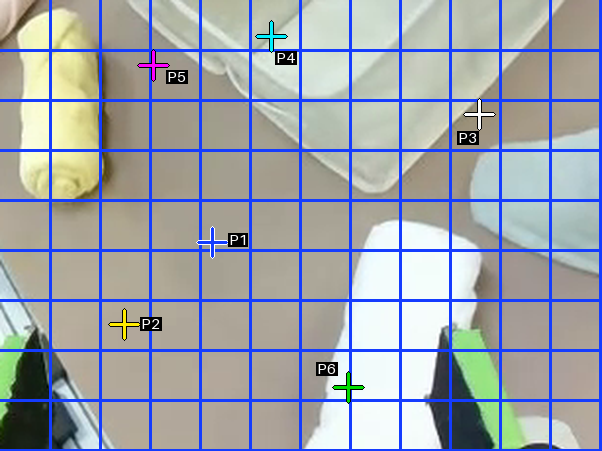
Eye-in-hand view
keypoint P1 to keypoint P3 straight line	25.8 centimetres
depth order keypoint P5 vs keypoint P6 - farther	Keypoint P5
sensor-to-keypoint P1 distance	63.0 centimetres
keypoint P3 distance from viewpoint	59.0 centimetres
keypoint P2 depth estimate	62.7 centimetres
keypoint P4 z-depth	69.7 centimetres
